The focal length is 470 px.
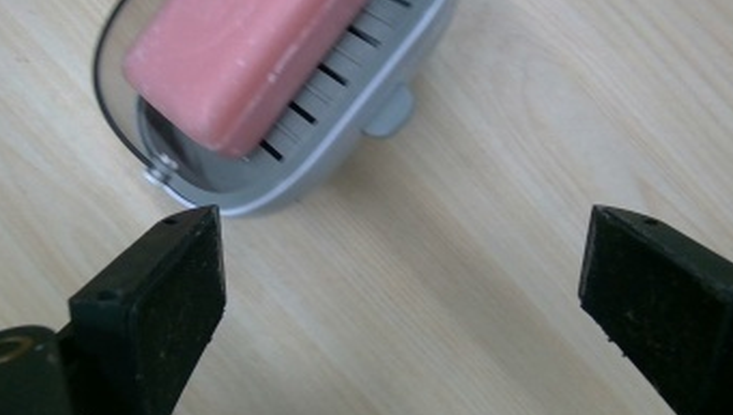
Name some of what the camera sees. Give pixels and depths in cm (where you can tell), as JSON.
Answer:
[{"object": "grey soap dish", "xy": [413, 63]}, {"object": "pink soap bar", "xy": [246, 35], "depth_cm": 14.0}]

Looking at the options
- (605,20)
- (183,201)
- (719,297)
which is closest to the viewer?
(719,297)

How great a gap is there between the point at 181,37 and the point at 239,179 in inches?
1.92

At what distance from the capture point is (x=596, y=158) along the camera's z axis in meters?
0.20

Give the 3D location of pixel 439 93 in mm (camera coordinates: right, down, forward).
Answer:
(31, -49, 199)

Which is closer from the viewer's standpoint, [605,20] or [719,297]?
[719,297]

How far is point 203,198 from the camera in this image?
14.8 cm

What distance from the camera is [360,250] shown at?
20.1 cm

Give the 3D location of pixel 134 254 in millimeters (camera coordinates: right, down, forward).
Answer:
(-38, 8, 77)

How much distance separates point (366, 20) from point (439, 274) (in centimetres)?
10.7

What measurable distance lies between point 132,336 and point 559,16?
20.1cm

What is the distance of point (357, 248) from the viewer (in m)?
0.20

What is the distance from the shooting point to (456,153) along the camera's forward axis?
0.655ft

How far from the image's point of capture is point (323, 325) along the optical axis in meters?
0.20

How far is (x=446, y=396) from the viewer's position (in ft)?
0.67

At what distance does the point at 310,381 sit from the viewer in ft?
0.67

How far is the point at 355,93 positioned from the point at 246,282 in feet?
0.34

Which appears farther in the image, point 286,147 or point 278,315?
point 278,315
